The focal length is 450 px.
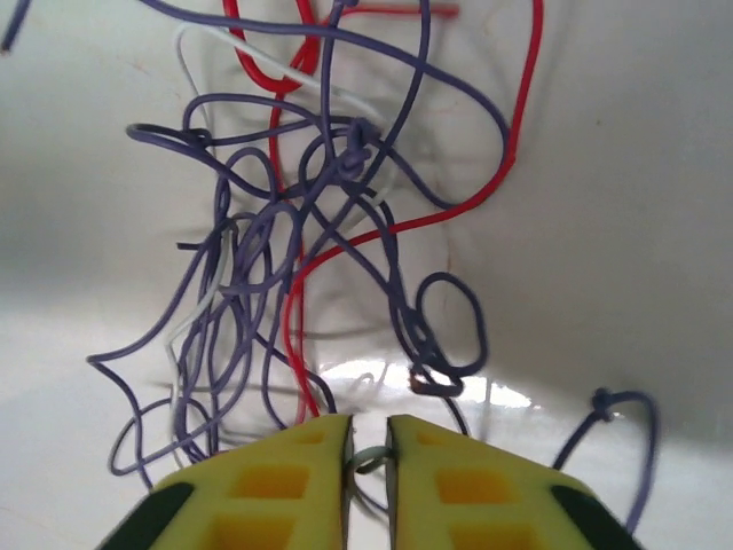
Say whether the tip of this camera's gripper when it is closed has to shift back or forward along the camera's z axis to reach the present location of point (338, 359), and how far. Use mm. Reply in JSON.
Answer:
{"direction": "forward", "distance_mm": 32}

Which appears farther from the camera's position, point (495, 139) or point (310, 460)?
point (495, 139)

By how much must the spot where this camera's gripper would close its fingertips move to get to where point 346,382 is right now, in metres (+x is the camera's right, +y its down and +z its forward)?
(-0.006, -0.003, 0.033)

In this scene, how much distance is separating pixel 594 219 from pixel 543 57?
3.4 centimetres

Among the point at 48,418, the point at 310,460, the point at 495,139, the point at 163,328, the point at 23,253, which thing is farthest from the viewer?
the point at 48,418

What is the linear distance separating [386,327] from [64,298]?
13.5cm

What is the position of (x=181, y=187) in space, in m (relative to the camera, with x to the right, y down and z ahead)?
(-0.055, -0.026, 0.135)

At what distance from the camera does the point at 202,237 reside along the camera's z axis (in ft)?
0.447

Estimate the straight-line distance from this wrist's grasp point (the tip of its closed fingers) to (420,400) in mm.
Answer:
28

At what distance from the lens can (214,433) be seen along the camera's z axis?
15.4 cm

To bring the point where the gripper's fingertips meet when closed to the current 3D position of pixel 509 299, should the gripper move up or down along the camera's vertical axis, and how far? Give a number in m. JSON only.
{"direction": "up", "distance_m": 0.028}

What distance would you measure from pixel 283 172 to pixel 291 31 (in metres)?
0.033

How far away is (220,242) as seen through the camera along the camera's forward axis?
133mm

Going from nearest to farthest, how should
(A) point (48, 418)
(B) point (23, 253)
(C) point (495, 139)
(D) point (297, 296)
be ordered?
1. (C) point (495, 139)
2. (D) point (297, 296)
3. (B) point (23, 253)
4. (A) point (48, 418)

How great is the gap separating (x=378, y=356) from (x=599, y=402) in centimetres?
5.3

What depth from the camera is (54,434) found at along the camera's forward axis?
0.202 meters

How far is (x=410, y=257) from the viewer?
4.32 inches

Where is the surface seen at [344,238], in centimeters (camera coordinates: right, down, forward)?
(-0.5, -0.9, 11.5)

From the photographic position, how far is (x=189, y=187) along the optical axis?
13.3 centimetres

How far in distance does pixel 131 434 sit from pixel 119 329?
0.046 meters

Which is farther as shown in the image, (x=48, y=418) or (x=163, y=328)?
(x=48, y=418)

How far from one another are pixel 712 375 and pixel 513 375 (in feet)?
0.126

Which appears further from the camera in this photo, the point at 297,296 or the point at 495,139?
the point at 297,296

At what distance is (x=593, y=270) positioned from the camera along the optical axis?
0.093m

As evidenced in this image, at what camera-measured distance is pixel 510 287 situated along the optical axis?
10.2 centimetres

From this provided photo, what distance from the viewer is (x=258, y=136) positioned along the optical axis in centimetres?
11.9

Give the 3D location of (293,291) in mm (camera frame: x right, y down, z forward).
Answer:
(-20, 5, 126)
